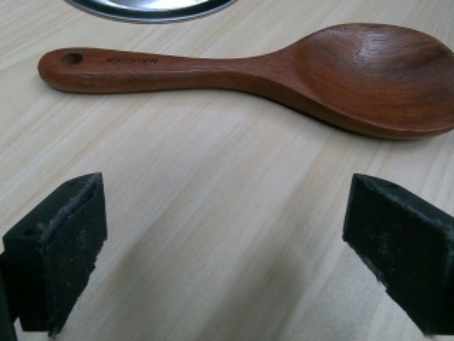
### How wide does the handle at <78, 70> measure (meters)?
about 0.017 m

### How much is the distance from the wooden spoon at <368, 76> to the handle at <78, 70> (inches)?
about 5.7 in

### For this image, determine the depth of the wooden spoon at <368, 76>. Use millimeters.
about 160 mm

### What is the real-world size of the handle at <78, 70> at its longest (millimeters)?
about 99 mm

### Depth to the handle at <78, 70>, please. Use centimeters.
about 14.5 cm

